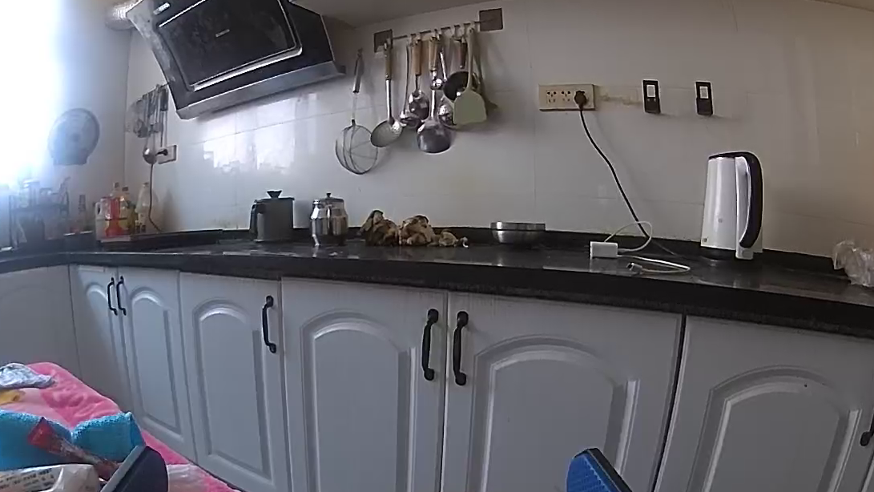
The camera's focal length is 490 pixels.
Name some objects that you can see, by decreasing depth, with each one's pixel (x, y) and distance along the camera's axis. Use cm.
- metal strainer: [356, 151]; 151.2 cm
- metal ladle: [384, 133]; 145.8 cm
- stainless steel pot: [328, 216]; 134.1 cm
- metal bowl: [521, 234]; 114.1 cm
- white electric kettle: [731, 227]; 81.2 cm

